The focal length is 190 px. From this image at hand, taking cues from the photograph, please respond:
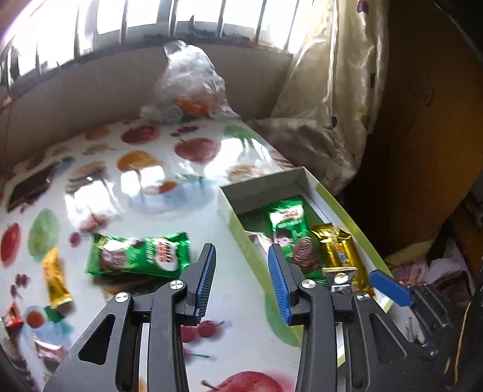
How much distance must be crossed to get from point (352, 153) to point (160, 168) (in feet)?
1.863

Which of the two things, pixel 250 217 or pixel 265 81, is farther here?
pixel 265 81

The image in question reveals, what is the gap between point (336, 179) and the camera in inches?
21.75

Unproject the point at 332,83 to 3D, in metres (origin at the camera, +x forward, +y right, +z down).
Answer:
(0.429, 0.278, -0.362)

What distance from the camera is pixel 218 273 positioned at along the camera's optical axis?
0.189 meters

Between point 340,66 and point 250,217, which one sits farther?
point 340,66

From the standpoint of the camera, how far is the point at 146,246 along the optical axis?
0.585 feet

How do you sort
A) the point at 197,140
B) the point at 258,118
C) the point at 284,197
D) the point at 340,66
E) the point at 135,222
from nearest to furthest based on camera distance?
1. the point at 135,222
2. the point at 284,197
3. the point at 197,140
4. the point at 340,66
5. the point at 258,118

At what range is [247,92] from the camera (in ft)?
1.817

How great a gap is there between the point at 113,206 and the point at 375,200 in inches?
38.61

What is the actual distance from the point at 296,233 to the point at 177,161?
0.225 metres

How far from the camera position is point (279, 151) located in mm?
584

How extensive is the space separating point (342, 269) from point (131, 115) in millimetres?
572

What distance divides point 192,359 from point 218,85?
17.95 inches

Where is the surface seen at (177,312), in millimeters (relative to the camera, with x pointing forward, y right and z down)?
(64, -26, 46)

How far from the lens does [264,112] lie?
636 millimetres

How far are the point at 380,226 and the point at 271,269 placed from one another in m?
0.907

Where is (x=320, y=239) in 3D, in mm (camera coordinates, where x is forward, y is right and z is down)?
(216, 100, 46)

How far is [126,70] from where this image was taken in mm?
324

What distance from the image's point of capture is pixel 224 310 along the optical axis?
163 millimetres

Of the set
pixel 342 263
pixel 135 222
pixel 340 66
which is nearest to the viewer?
pixel 342 263

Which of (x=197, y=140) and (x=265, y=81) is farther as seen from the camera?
(x=265, y=81)

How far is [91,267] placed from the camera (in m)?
0.151
